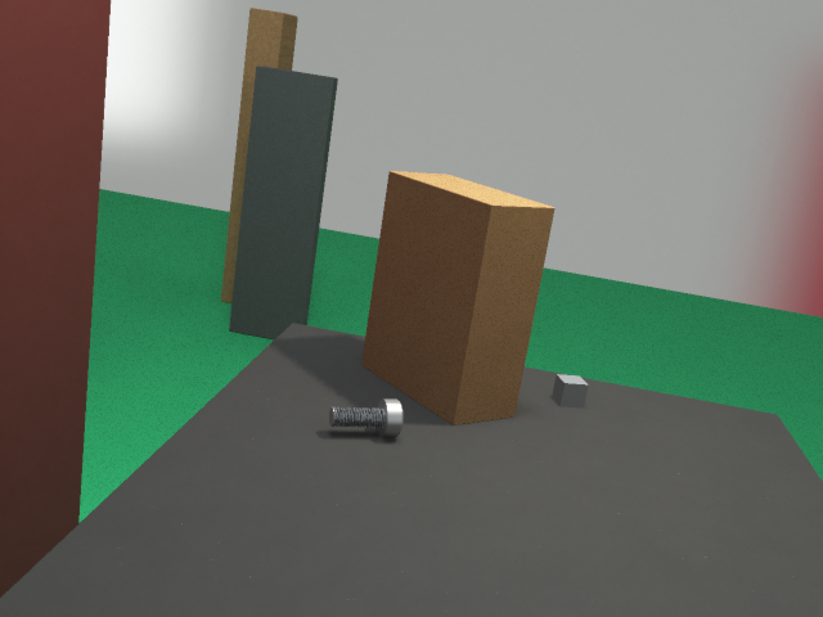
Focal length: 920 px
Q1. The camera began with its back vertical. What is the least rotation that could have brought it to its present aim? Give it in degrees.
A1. 15

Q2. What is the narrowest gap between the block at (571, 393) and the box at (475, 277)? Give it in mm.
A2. 83

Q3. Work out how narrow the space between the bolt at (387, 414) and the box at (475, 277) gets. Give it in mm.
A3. 73

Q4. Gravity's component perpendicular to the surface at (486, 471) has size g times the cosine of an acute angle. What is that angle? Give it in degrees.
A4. 0

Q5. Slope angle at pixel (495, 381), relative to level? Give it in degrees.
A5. 90

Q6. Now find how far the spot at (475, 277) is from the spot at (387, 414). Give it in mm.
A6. 167

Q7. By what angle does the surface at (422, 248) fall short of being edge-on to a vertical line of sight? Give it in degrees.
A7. 0

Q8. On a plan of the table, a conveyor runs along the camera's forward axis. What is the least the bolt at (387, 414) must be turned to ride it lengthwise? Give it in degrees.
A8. 70

